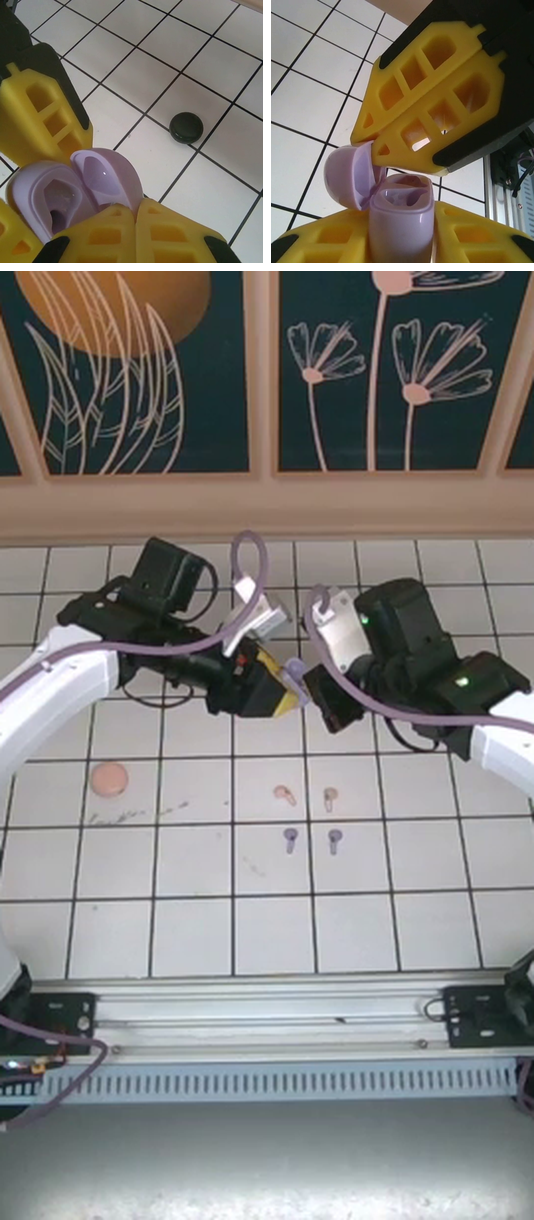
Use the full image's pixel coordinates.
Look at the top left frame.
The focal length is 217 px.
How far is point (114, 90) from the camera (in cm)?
37.1
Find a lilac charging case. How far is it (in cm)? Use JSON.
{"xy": [46, 200], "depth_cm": 8.1}
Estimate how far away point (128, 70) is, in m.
0.384
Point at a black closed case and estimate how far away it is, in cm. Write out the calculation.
Position in the image: (186, 126)
Opposite edges: (169, 124), (202, 131)
Apparent span = sqrt((202 - 169)**2 + (131 - 124)**2) = 34 px
True span ~ 4.9 cm
Depth = focal length * true span / apparent span = 217 * 4.9 / 34 = 31.3 cm
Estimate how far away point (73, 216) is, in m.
0.085
